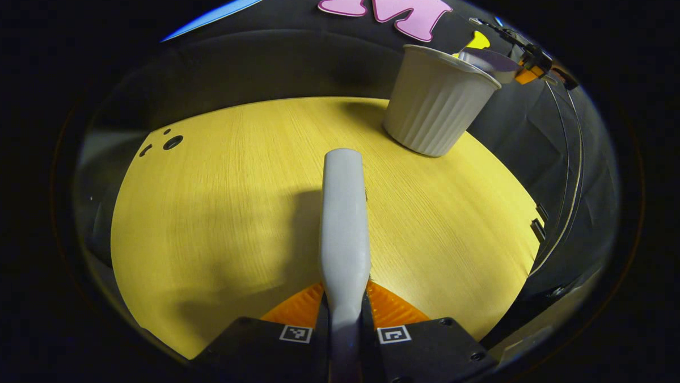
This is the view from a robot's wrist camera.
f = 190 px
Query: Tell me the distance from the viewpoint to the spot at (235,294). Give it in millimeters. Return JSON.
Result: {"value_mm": 139}
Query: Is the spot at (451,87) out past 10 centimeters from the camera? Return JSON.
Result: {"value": true}
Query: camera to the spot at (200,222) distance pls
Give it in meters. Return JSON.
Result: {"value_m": 0.177}
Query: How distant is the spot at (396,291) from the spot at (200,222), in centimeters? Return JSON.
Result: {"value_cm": 25.6}
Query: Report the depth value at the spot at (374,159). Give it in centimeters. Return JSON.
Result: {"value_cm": 30.1}
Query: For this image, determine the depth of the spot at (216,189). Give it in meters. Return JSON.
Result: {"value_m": 0.209}
